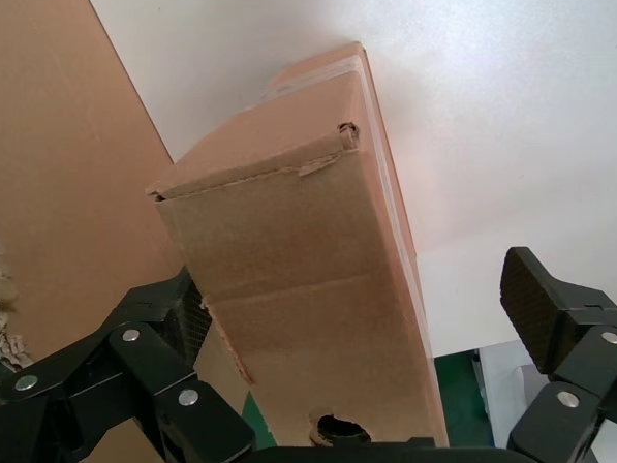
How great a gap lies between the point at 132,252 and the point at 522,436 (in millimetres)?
259

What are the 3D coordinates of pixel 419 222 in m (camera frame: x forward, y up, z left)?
(0.369, 0.007, -0.092)

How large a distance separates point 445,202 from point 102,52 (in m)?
0.270

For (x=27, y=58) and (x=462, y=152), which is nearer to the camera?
(x=27, y=58)

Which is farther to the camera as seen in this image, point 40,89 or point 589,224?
point 589,224

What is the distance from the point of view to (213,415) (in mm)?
83

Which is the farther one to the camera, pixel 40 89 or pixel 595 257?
pixel 595 257

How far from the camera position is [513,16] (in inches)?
11.11

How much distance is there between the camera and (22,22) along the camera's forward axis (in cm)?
24.4

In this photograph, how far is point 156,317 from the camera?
11.8 cm

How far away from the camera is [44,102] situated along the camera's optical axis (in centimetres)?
24.6

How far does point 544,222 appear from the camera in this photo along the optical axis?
0.357 m

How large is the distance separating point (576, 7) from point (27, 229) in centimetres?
33.7

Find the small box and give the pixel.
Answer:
(309, 264)

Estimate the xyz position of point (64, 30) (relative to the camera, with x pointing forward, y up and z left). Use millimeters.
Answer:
(277, 120, 145)

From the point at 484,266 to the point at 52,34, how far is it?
1.157ft

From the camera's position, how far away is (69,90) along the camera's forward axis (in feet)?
0.879

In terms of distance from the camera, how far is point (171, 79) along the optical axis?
0.328 meters
